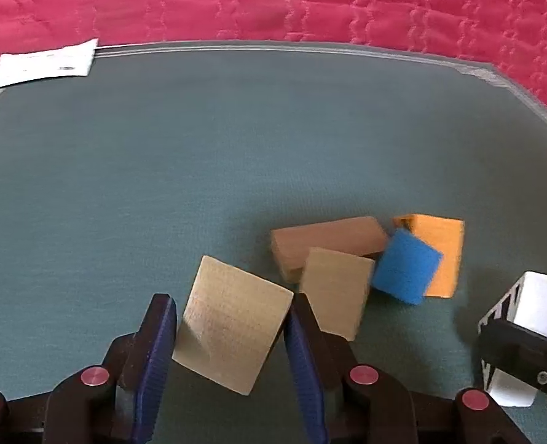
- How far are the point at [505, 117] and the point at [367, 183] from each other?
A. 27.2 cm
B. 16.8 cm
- A.
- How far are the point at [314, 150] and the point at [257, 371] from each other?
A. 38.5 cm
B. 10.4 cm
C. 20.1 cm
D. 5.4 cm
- C.
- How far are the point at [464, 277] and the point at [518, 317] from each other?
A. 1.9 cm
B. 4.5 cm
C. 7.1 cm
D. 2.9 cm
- C.
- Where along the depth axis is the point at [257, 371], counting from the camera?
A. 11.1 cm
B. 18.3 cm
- A.
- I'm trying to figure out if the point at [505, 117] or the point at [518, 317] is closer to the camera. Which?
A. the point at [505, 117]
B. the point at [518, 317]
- B.
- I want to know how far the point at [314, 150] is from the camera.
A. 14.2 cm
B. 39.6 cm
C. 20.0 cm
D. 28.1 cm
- D.
